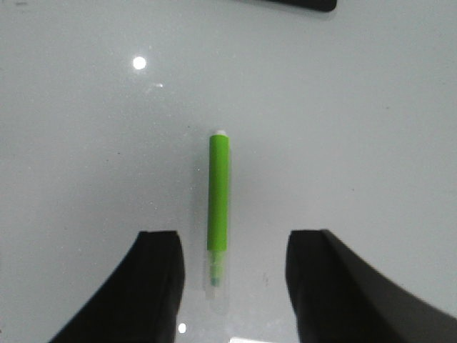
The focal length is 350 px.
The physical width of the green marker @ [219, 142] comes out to 16 mm.
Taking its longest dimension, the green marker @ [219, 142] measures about 126 mm.
